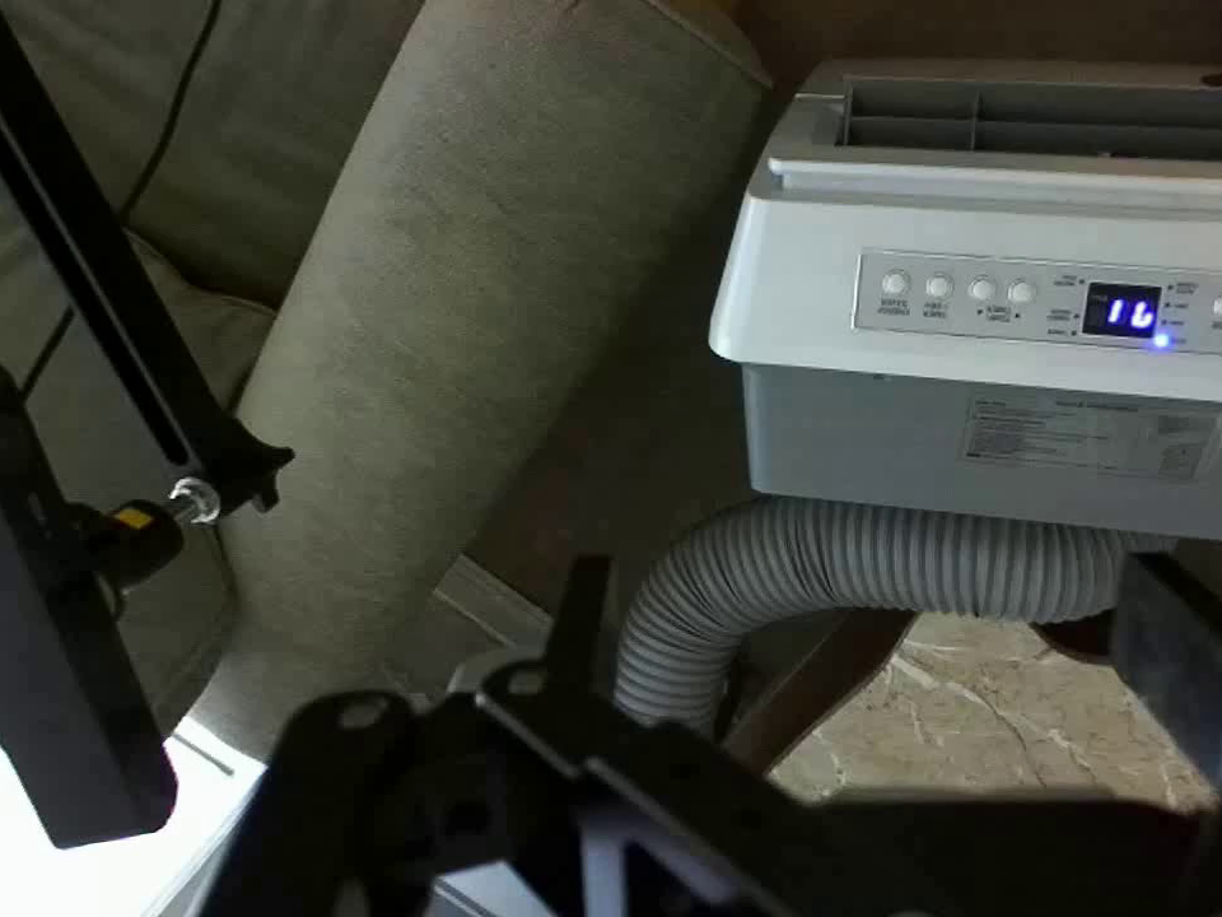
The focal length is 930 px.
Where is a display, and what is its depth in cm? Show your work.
Position in the image: (1123, 307)
Opposite edges: (1086, 308), (1157, 313)
Apparent span = sqrt((1157 - 1086)^2 + (313 - 308)^2) = 71 px
Actual span ≈ 4.1 cm
Distance from the camera = focal length * actual span / apparent span = 930 * 4.1 / 71 = 53.7 cm
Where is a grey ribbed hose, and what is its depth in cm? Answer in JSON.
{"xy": [783, 558], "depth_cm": 93.0}
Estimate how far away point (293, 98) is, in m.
0.990
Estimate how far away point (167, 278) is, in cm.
102.4
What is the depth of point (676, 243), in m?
0.787
